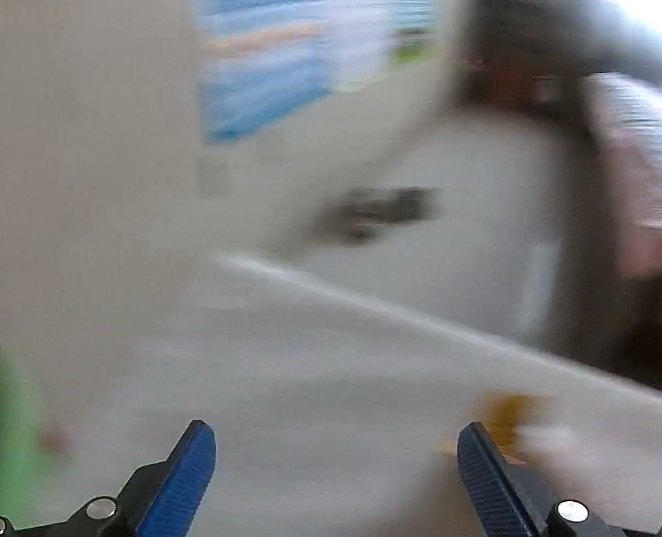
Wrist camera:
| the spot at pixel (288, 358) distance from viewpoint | 27.6 cm. |
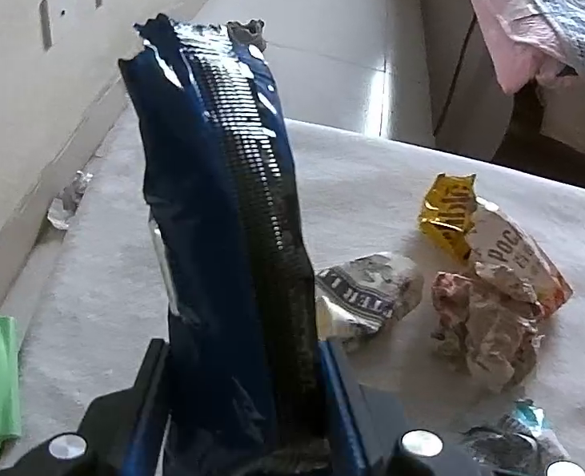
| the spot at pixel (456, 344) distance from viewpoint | 28.1 cm. |
